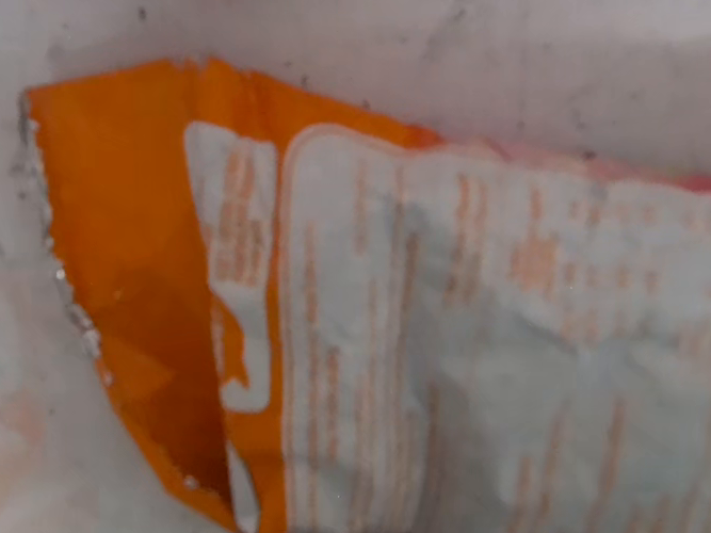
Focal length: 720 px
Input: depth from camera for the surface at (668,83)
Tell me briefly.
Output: I'd estimate 9.3 cm.
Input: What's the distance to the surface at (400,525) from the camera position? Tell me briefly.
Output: Around 8.6 cm.
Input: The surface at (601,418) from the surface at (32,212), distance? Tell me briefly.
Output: Straight line: 7.0 cm.
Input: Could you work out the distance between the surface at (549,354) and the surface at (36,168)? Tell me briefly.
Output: Straight line: 6.1 cm.
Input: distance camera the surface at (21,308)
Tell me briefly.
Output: About 8.7 cm from the camera.
